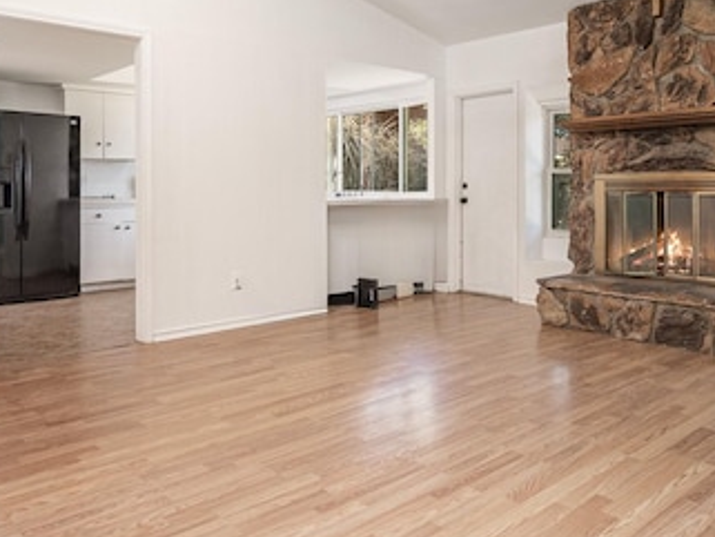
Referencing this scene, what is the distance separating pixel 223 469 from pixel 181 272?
2485 millimetres

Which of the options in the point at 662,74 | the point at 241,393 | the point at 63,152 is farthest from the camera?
the point at 63,152

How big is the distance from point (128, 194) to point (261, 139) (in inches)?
117

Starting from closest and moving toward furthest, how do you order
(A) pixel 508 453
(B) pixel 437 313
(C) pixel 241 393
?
1. (A) pixel 508 453
2. (C) pixel 241 393
3. (B) pixel 437 313

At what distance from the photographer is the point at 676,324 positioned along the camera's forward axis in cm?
435

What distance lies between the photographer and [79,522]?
2300 mm

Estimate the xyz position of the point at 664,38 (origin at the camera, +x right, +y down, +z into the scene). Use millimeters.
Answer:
(2244, -1674, 4672)

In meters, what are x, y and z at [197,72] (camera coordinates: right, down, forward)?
(-1.16, -1.43, 4.88)

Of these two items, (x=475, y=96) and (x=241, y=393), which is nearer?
(x=241, y=393)

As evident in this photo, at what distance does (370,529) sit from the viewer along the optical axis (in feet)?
7.23

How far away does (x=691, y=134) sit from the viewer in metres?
4.64

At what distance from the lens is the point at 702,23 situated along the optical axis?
4.47m

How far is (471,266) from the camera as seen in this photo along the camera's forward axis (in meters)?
6.76

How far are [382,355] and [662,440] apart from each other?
6.14 feet

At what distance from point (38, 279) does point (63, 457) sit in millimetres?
4320

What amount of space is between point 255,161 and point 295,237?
0.71 meters

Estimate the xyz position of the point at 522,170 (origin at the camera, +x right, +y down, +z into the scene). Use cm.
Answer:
(151, -91, 606)

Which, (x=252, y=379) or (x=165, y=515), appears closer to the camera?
(x=165, y=515)

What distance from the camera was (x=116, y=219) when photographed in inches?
293

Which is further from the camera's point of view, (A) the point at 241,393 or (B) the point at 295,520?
(A) the point at 241,393

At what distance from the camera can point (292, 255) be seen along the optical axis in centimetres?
556

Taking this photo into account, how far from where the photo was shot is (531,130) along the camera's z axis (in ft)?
19.8

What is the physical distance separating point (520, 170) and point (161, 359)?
3.52 meters
